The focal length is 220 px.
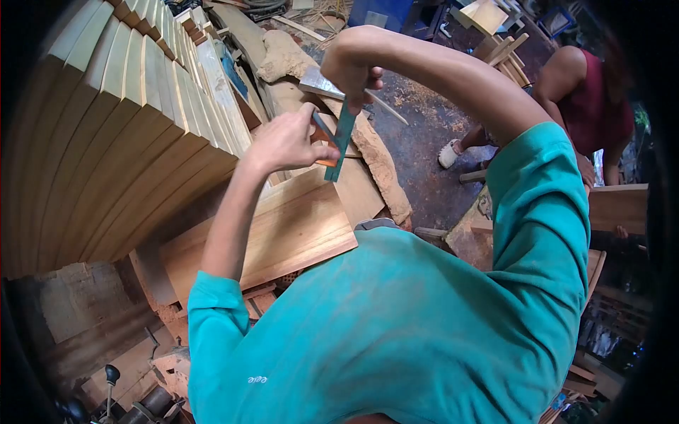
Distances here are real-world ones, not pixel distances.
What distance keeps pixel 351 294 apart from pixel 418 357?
0.187 metres

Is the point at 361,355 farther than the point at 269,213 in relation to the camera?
No

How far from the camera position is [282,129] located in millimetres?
257

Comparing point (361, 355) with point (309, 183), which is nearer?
point (361, 355)

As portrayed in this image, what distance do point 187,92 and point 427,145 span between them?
1446mm

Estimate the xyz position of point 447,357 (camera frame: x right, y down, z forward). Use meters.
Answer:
(0.115, 0.132, 0.160)

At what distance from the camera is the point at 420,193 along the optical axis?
1.355 meters

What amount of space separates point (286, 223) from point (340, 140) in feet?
0.736

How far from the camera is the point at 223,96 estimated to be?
1.627ft

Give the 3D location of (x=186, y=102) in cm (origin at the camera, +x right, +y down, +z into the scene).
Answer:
(-24.0, -20.1, 26.2)

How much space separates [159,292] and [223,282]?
0.460 metres

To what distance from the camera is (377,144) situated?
3.545 feet

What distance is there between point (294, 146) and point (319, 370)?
274mm

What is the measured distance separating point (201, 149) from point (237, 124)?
22.9 cm

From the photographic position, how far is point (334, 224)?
18.66 inches

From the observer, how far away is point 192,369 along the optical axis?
0.671 feet

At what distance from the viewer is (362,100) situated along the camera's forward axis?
0.871 ft

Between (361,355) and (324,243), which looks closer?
(361,355)

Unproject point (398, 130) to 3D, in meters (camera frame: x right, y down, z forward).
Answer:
(0.465, -0.628, 1.344)

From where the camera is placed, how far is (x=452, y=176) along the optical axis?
53.33 inches

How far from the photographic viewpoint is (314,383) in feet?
0.618
